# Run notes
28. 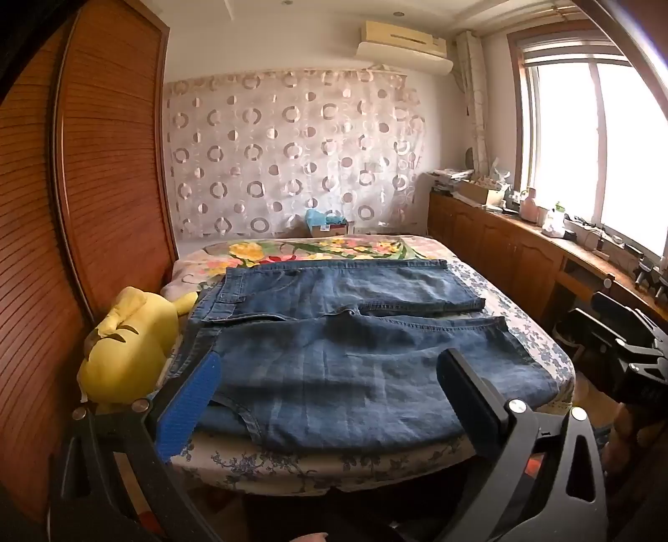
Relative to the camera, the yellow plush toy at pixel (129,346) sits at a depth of 0.420 metres.
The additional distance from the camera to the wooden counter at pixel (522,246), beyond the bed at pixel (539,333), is 0.873 metres.
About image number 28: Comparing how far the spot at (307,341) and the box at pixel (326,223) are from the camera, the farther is the box at pixel (326,223).
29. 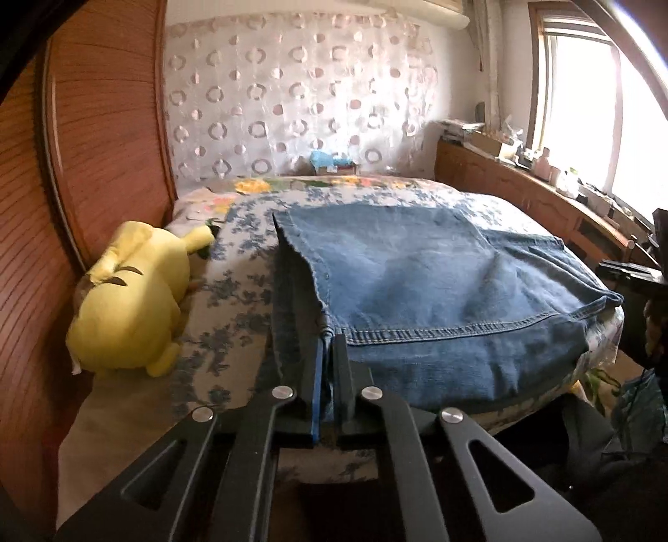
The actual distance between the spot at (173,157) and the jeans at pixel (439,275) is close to 2.180 metres.
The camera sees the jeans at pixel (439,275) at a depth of 0.221 metres.
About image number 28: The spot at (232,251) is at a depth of 1.264 metres.
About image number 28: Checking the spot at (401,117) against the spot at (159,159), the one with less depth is the spot at (159,159).
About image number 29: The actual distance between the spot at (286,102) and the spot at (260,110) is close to 0.214 metres.
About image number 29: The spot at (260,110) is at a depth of 1.596 metres.
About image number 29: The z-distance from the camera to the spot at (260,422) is 0.062 metres.
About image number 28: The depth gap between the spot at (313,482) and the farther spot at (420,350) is 0.126 metres.
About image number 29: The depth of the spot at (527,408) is 0.143 metres.
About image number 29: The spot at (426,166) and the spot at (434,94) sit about 0.710 metres from each other.
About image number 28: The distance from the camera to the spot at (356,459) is 0.208 metres.
